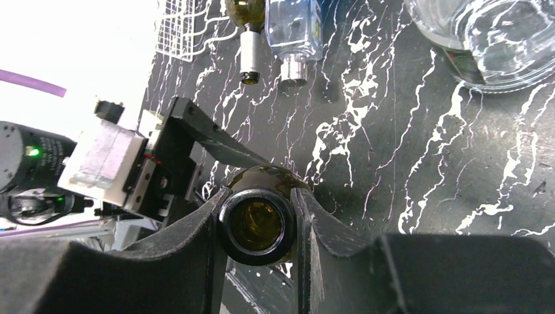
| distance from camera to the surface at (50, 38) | 611 millimeters |
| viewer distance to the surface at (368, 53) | 335 millimeters |
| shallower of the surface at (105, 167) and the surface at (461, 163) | the surface at (105, 167) |
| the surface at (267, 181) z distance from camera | 130 millimeters |
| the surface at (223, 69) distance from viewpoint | 522 millimeters |
